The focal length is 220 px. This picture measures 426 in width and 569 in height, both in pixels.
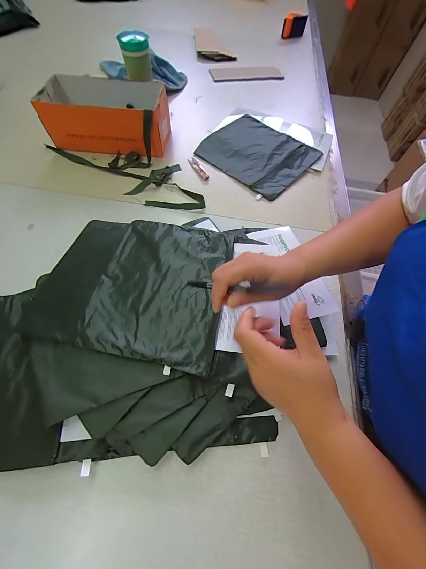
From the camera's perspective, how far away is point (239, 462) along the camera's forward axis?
1.036ft

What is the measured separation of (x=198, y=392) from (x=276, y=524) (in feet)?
0.622

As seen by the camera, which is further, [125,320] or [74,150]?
[74,150]

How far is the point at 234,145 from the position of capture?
66.1cm

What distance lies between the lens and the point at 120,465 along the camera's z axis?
1.010ft

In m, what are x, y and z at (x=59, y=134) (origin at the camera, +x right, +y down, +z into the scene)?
(-0.399, -0.390, 0.575)

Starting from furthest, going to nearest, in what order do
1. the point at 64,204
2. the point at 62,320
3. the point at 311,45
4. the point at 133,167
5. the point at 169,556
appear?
the point at 311,45 → the point at 133,167 → the point at 64,204 → the point at 62,320 → the point at 169,556

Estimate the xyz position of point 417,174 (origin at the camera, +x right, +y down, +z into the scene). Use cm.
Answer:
(25.8, -14.0, 27.9)

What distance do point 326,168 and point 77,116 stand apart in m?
0.666

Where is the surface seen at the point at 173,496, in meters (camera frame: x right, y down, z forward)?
(-0.053, 0.285, 0.298)

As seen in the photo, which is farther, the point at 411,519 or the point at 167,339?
the point at 167,339

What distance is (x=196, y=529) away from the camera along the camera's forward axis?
0.935 feet

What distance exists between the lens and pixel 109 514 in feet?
0.947

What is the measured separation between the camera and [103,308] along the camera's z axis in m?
0.372

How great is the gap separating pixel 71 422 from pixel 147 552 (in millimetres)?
185

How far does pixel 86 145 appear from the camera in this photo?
0.596m

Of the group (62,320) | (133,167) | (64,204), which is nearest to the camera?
(62,320)

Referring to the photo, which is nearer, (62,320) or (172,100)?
(62,320)

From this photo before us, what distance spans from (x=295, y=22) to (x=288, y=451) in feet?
7.187

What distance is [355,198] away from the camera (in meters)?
1.329

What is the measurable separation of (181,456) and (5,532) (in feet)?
0.771

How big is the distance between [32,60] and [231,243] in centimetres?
122.3

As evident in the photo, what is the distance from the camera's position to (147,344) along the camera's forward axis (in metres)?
0.346
